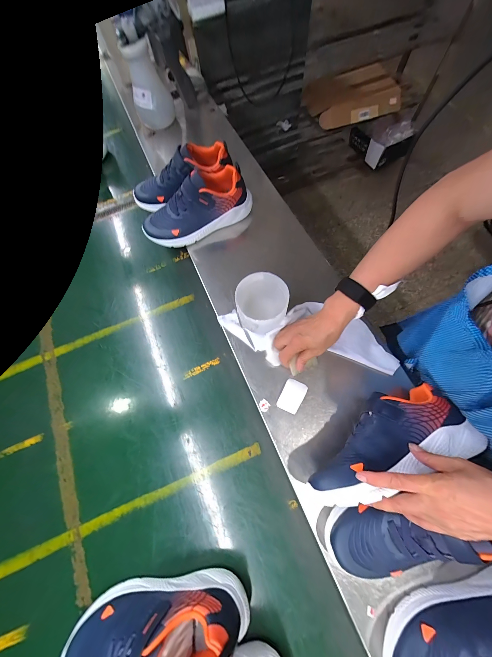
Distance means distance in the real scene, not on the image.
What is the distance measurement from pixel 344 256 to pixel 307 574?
52.11 inches

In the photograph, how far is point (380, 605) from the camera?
323 millimetres

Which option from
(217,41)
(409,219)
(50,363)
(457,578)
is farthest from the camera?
(217,41)

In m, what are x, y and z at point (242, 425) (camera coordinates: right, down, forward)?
(-0.006, 0.183, 0.444)

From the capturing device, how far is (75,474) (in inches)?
17.11

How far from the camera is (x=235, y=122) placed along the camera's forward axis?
1.076 metres

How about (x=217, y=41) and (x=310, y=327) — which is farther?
(x=217, y=41)

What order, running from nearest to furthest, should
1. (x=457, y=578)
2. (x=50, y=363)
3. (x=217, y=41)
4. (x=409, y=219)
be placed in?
(x=409, y=219), (x=457, y=578), (x=50, y=363), (x=217, y=41)

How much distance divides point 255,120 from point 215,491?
1415mm

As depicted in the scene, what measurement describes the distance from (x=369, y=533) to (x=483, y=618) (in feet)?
0.446

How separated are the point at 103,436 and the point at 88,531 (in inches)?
5.92

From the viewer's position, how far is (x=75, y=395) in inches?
19.14

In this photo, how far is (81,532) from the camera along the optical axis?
40.5 cm

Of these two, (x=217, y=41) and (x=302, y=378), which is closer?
(x=302, y=378)

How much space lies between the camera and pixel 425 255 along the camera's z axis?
29.8cm

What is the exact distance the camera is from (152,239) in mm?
531

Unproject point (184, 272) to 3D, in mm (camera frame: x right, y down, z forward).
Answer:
(-149, -134, 563)

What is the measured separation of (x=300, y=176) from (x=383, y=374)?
1.465 m

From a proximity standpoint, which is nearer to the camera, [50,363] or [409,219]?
[409,219]

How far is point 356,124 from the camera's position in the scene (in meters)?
1.242

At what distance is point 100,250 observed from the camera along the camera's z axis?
598mm

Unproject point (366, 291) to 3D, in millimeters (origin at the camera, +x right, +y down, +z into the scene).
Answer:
(170, -52, 331)

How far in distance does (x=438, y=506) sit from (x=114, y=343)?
1.906 ft
